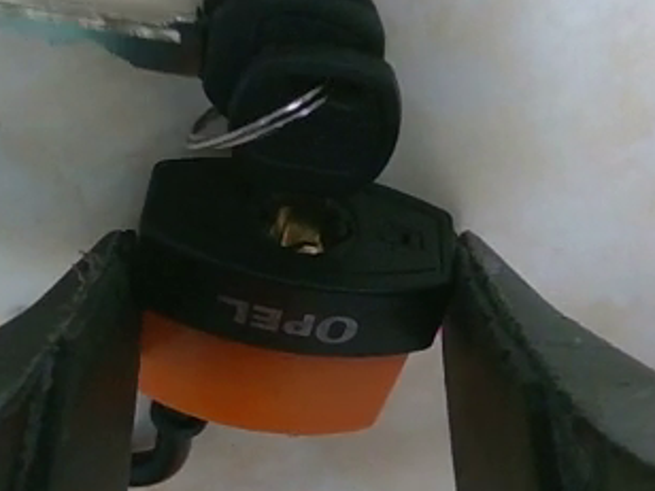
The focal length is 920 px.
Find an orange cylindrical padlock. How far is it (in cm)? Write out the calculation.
Pixel: (292, 288)
Endpoints: (135, 277), (437, 328)
Apparent size = √((437 - 135)² + (328 - 277)²) = 306 px
Physical size ≈ 4.4 cm
Depth = focal length × physical size / apparent size = 920 × 4.4 / 306 = 13.2 cm
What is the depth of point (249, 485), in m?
0.194
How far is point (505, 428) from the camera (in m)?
0.096
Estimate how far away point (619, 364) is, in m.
0.093
